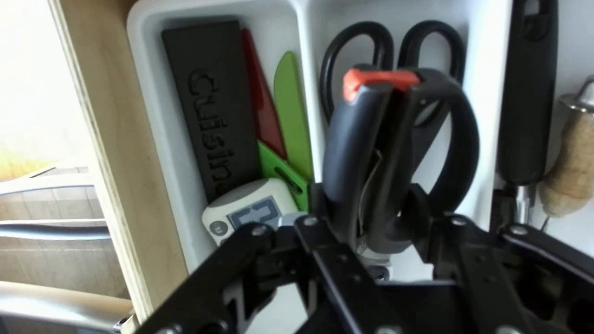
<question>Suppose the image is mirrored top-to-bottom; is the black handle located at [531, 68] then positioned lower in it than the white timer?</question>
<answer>yes</answer>
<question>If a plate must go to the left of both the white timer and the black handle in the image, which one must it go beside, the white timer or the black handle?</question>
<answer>the white timer</answer>
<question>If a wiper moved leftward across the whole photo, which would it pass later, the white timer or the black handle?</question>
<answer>the white timer</answer>
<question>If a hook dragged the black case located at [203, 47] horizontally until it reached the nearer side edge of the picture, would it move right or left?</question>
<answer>left</answer>
